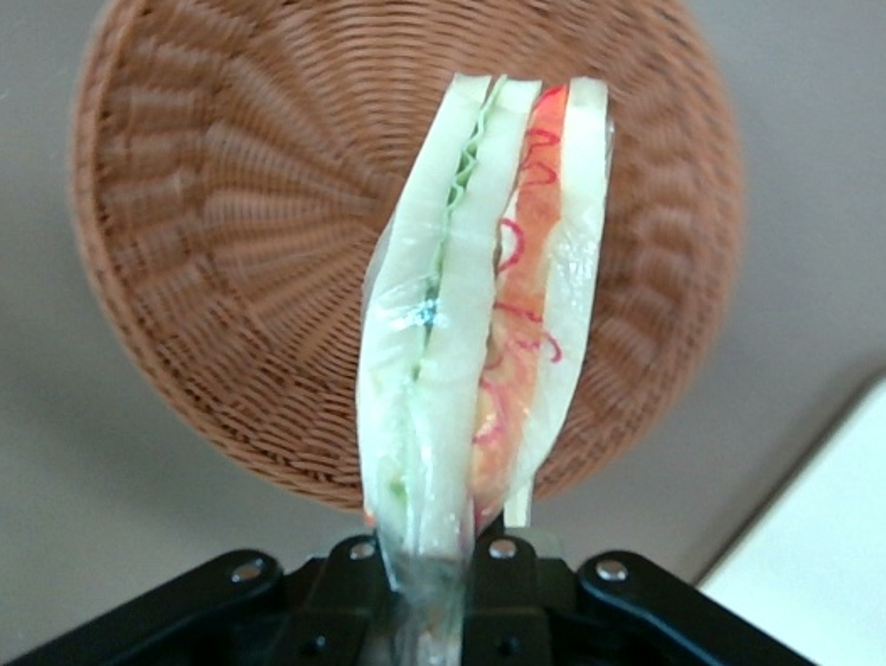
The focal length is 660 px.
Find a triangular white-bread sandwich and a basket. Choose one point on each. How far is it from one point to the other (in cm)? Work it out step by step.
Triangular white-bread sandwich: pixel (475, 319), depth ≈ 14.1 cm
Basket: pixel (278, 49), depth ≈ 30.7 cm
Difference in the image plane ≈ 15.5 cm
Depth difference = 30.7 - 14.1 = 16.6 cm
Total distance = sqrt(difference in the image plane^2 + depth difference^2) = sqrt(15.5^2 + 16.6^2) = 22.7 cm
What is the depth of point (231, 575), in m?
0.106
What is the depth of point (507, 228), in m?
0.156
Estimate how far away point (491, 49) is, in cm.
29.6
